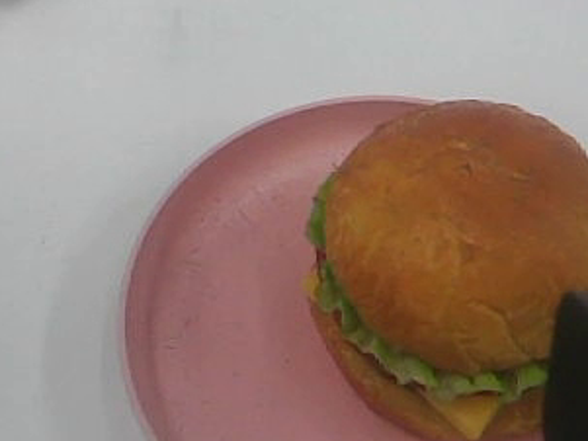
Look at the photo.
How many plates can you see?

There is one plate in view.

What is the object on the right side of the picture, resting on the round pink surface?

It is a burger with lettuce and cheese in a bun.

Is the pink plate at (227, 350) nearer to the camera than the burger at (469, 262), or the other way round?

the burger

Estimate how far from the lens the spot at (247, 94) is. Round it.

roughly 49 cm

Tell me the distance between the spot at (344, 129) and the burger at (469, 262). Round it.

roughly 15 cm

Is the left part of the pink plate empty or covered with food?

Empty

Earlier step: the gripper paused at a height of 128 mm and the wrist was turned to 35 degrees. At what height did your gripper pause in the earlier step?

My gripper paused at a height of 128 mm.

